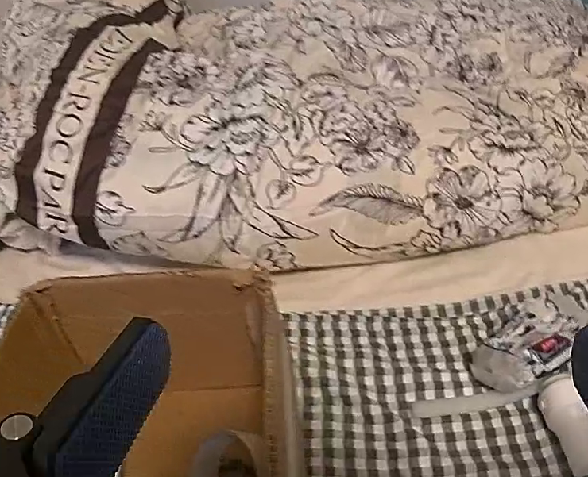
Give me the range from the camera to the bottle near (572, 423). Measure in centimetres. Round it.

I'd say 36 cm.

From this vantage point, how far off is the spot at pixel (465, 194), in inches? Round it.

Around 23 in.

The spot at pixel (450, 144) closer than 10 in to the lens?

No.

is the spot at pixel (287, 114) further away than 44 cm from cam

Yes.

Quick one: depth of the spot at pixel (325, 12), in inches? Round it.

The spot at pixel (325, 12) sits about 30 in away.

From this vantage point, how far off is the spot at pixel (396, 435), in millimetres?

Approximately 416 mm.

